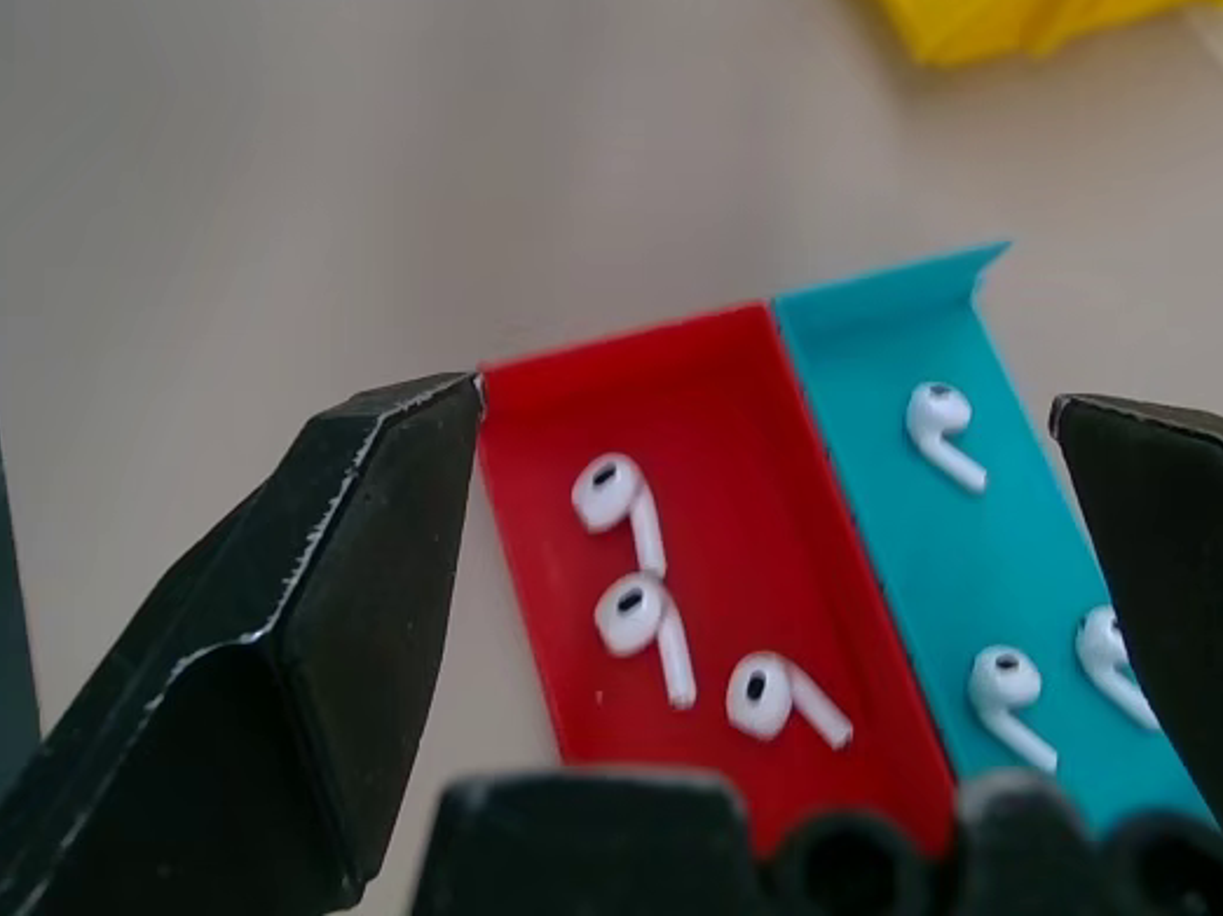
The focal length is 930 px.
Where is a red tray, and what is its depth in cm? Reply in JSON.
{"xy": [697, 399], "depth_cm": 23.6}
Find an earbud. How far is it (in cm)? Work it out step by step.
Location: (1003, 680)
Edge pixels: (996, 648), (1018, 756)
Size in pixels = sqrt((1018 - 996)**2 + (756 - 648)**2) = 110 px
Real size ~ 2.5 cm
Depth = focal length * real size / size in pixels = 930 * 2.5 / 110 = 21.1 cm
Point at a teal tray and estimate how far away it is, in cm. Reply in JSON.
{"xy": [898, 340], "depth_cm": 25.7}
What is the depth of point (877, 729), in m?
0.21
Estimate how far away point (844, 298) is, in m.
0.23
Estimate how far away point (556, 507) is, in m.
0.22
